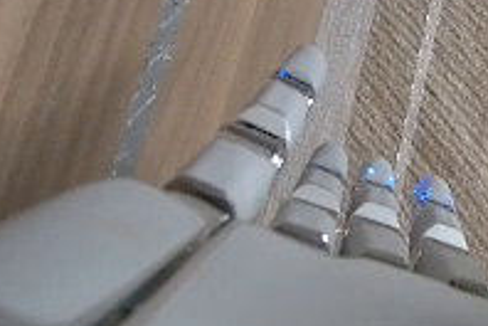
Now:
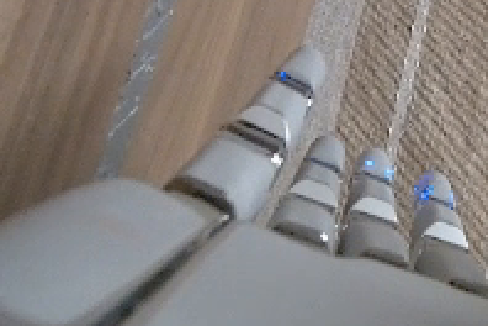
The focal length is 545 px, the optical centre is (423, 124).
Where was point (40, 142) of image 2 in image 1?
[60, 127]
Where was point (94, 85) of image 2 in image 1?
[112, 72]
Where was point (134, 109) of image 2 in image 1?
[151, 98]
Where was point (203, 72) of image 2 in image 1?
[218, 63]
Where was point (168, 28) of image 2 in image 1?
[184, 17]
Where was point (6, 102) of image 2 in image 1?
[27, 87]
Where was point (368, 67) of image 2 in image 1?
[384, 58]
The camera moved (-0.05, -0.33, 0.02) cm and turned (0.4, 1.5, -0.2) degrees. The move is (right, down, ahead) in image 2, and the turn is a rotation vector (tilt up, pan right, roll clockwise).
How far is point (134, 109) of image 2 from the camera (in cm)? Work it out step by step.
Same point in image 1: (151, 98)
Lens distortion: small
Corrected for the turn = (151, 98) rotated by (-0.4, -1.5, 0.2) degrees = (133, 100)
Shift in y = 100 − 109 = -9 px, too small to triangulate
Depth by eye ≈ 22.9 cm
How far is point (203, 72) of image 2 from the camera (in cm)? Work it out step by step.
Same point in image 1: (218, 63)
Lens distortion: small
Corrected for the turn = (218, 63) rotated by (-0.4, -1.5, 0.2) degrees = (202, 65)
Shift in y = 65 − 72 = -7 px, too small to triangulate
Depth by eye ≈ 28.7 cm
